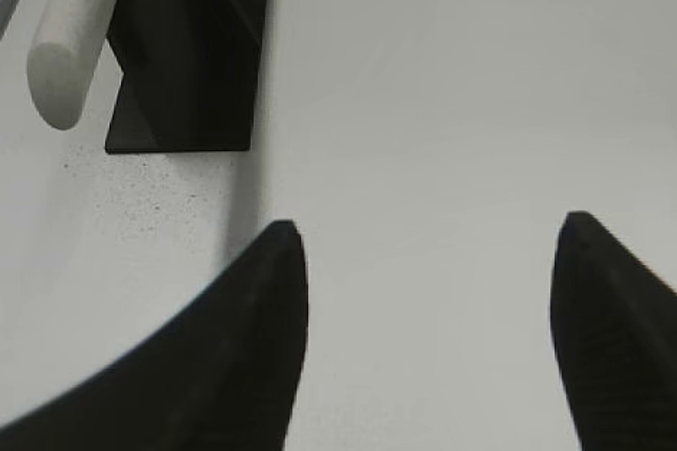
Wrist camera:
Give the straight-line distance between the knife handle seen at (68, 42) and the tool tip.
The distance separating the knife handle seen at (68, 42) from the fingertips is 19.0 centimeters.
